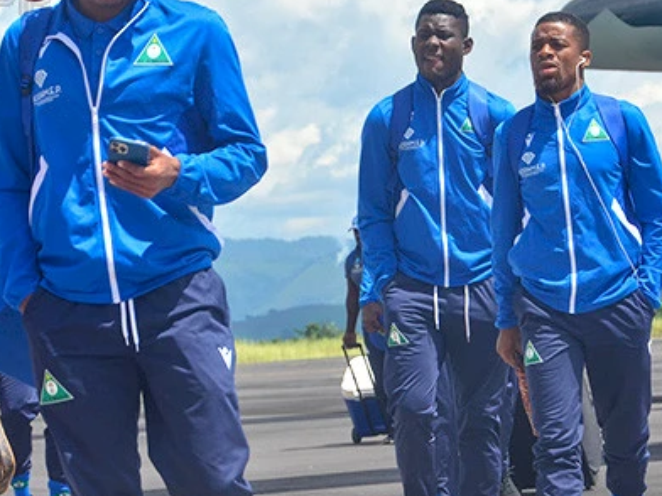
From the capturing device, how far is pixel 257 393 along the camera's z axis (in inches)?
1186

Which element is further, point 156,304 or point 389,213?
point 389,213

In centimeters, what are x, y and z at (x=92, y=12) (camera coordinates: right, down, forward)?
(-66, -65, 579)

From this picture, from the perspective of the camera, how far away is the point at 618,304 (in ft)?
26.3

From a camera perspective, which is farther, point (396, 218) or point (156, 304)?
point (396, 218)

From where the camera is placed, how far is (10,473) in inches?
304

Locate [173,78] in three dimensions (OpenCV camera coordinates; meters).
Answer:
(-0.43, -0.47, 5.76)

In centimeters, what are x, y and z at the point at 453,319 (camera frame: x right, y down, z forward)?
(52, 30, 888)

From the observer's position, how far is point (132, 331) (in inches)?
222

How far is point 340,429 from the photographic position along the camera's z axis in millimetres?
20309

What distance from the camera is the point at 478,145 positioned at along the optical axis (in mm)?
9119

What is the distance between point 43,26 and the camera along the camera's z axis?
19.4 ft

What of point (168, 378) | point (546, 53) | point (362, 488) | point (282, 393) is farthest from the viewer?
point (282, 393)

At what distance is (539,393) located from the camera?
800cm

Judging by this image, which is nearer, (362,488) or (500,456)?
(500,456)

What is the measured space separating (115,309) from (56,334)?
0.64 ft

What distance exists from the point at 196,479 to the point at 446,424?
12.6ft

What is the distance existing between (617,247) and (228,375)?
9.06 feet

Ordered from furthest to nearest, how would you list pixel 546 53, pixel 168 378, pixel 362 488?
pixel 362 488, pixel 546 53, pixel 168 378

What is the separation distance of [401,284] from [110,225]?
11.3 ft

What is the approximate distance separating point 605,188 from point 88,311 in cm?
304

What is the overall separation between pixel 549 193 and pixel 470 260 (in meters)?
0.84

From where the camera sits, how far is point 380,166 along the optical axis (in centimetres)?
918
